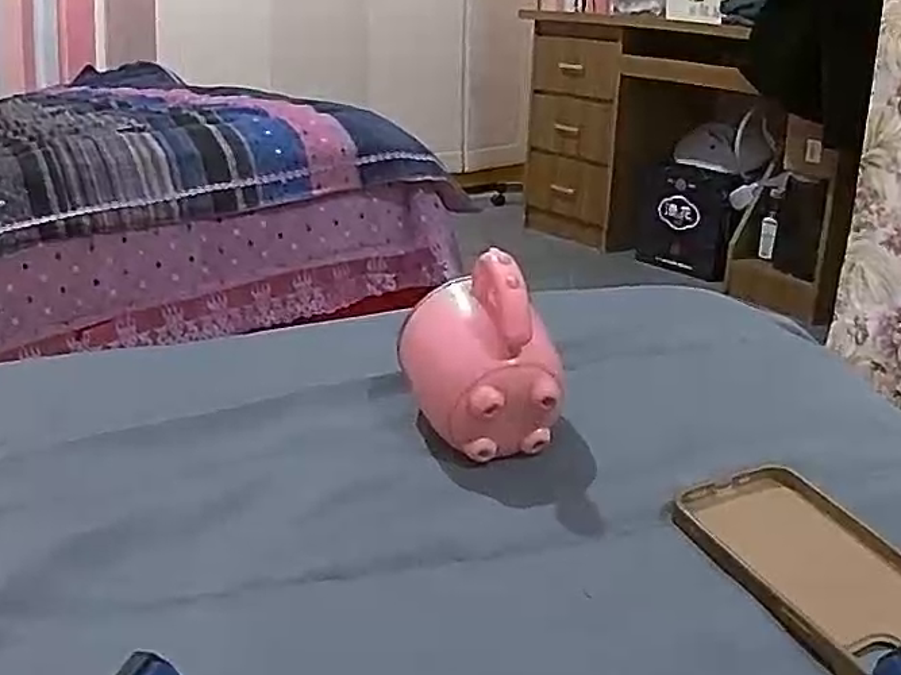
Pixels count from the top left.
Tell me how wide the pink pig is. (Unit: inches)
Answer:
~2.8 inches
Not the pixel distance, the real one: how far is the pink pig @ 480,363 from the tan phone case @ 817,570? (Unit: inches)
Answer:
~7.1 inches
